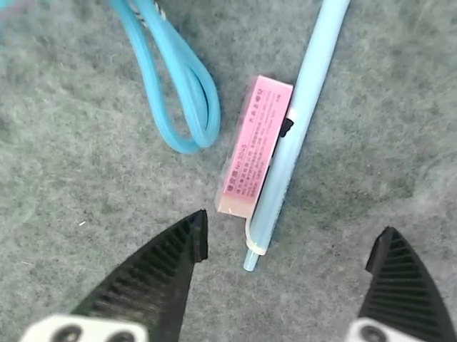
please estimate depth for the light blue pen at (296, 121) roughly 5.4 inches
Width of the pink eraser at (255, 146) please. roughly 0.6 inches
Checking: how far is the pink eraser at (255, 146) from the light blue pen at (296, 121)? roughly 0.8 inches
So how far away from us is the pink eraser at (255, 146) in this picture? roughly 5.3 inches
